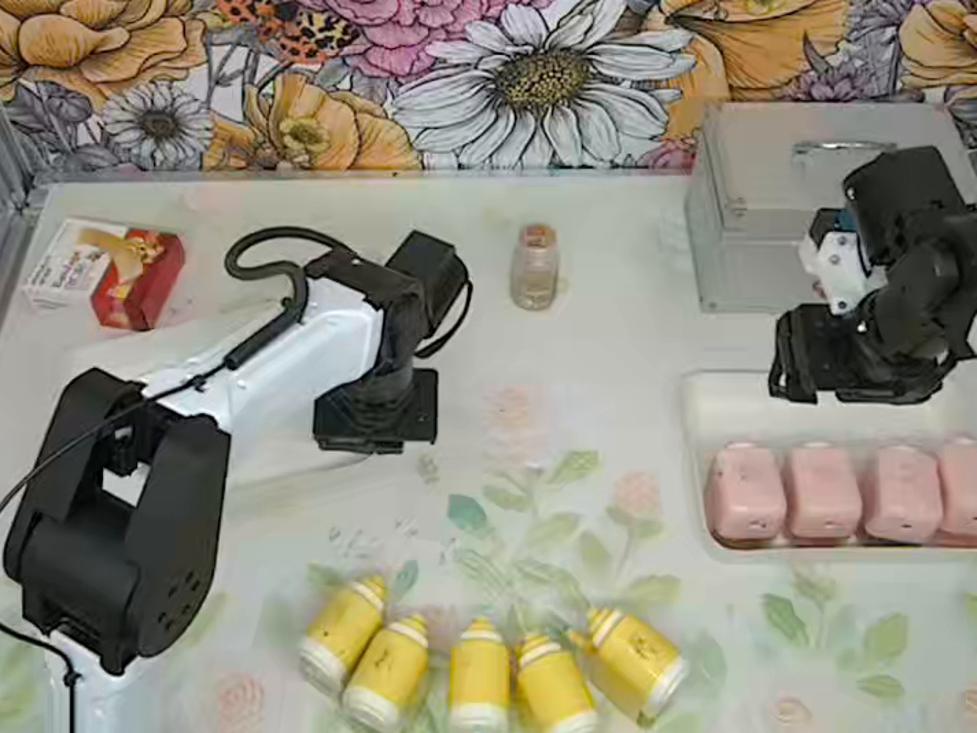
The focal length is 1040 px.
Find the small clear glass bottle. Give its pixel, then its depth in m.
(535, 251), 1.056 m
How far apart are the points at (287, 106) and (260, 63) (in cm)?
6.8
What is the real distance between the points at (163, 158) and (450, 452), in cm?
53.6
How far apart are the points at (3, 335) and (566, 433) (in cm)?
59.6
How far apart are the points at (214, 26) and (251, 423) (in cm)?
65.0
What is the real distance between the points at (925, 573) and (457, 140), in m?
0.68
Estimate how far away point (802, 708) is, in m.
0.85
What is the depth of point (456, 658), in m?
0.80
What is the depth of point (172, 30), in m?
1.12
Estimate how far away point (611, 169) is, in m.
1.28
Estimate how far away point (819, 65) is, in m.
1.16
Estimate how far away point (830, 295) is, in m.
0.76
